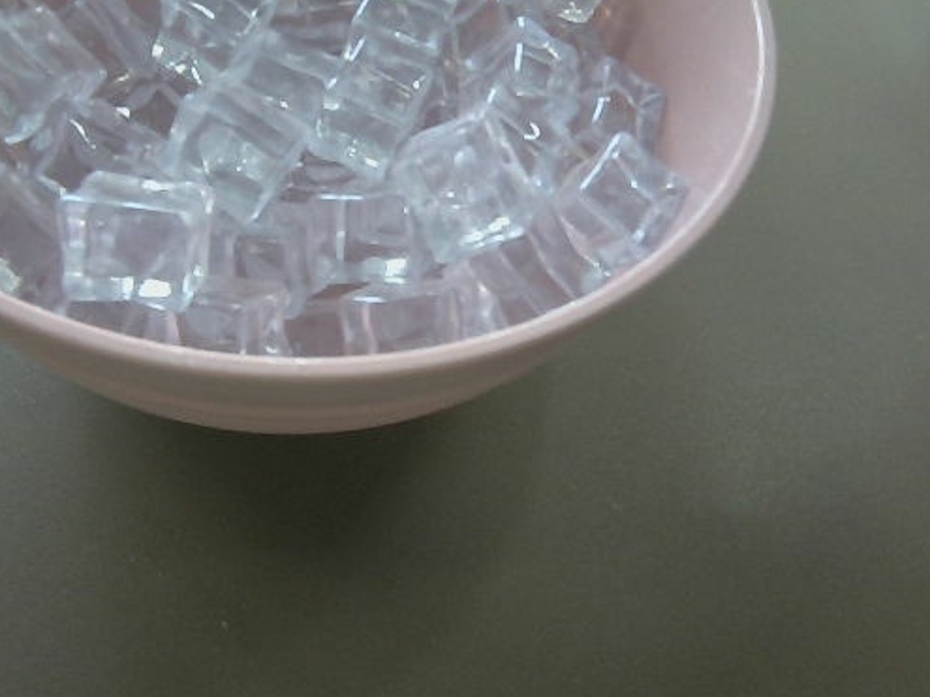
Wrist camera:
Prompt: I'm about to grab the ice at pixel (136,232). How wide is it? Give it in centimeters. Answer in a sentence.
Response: To fit around the ice at pixel (136,232), the fingers should spread 2.7 cm.

